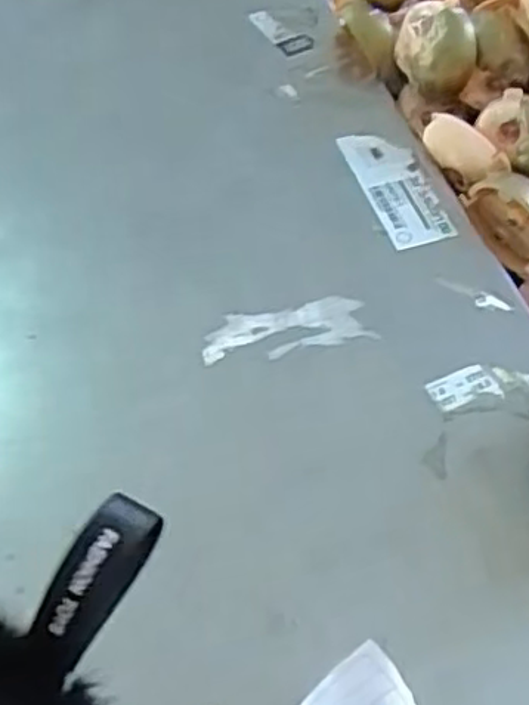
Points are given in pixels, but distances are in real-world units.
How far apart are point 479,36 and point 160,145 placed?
169 mm

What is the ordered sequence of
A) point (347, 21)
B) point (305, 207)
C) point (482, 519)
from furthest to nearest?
point (347, 21) → point (305, 207) → point (482, 519)

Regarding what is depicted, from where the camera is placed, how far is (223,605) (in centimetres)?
30.3

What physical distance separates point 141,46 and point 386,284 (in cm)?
20.9

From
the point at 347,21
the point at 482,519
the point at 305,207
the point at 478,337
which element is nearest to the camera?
the point at 482,519

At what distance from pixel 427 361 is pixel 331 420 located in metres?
0.048

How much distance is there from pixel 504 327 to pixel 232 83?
0.204 meters

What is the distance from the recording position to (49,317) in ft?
1.230

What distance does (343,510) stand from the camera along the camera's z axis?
318 millimetres

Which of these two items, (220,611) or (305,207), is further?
(305,207)

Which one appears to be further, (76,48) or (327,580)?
(76,48)

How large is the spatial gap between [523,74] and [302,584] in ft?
0.913

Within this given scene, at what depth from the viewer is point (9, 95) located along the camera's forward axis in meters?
0.450

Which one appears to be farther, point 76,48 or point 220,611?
point 76,48

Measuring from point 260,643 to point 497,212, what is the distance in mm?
227

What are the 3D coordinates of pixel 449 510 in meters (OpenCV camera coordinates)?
(0.068, 0.057, 0.316)

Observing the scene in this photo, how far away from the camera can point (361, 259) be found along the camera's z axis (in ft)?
1.259

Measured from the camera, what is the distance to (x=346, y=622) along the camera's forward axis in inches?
11.51

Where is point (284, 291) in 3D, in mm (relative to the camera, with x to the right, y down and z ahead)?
(9, -26, 372)

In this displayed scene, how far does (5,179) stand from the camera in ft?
1.397

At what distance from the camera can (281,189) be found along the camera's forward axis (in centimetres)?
41.1

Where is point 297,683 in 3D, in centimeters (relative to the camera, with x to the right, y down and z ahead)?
(1.1, 10.4, 28.0)

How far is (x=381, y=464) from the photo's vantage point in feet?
1.070
